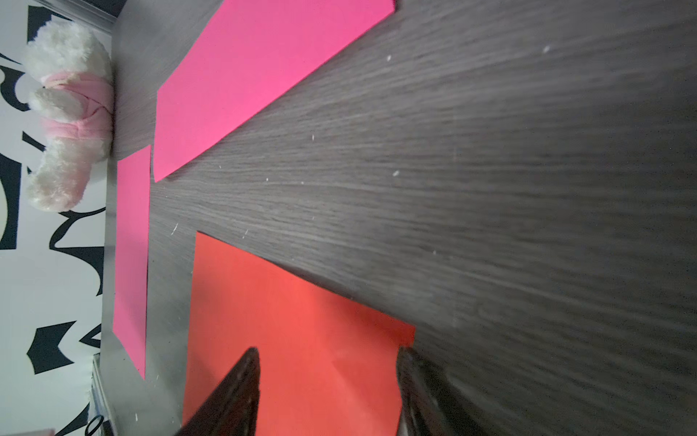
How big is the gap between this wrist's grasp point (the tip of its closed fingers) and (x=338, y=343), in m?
0.024

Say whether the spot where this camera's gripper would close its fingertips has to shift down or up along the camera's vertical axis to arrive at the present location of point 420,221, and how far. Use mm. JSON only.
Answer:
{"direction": "up", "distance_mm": 50}

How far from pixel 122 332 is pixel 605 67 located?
1.967 ft

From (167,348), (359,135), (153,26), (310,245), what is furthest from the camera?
(153,26)

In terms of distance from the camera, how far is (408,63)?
9.7cm

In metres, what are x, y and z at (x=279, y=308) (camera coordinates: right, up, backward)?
(-0.034, -0.049, -0.146)

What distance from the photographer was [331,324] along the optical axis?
4.76 inches

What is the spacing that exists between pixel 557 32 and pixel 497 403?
10.5 cm

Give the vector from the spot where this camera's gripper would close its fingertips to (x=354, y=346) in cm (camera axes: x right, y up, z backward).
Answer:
(0.8, -0.3, -1.7)

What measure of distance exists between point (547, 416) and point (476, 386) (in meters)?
0.018

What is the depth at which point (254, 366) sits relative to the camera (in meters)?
0.085

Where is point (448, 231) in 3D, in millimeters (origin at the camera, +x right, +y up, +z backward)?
(40, -4, -87)

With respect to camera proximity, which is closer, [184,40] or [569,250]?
[569,250]

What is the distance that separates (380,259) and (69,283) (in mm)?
775

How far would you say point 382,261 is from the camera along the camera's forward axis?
0.104 m

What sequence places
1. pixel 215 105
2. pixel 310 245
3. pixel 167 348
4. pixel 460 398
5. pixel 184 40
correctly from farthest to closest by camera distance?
pixel 167 348 > pixel 184 40 > pixel 215 105 > pixel 310 245 > pixel 460 398

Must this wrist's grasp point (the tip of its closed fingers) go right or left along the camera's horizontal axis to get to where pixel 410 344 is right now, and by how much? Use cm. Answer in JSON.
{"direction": "right", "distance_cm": 2.9}

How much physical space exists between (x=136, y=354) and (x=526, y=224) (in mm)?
483

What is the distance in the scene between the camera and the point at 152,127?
31.3 centimetres

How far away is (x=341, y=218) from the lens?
0.387 feet

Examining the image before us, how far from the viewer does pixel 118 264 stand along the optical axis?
445 millimetres

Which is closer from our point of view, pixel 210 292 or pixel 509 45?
pixel 509 45

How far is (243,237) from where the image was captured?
172mm

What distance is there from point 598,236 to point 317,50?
0.132 meters

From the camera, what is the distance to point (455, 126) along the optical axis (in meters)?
0.086

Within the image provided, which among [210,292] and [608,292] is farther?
[210,292]

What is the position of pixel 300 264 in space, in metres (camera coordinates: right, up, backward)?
(-0.020, -0.023, -0.136)
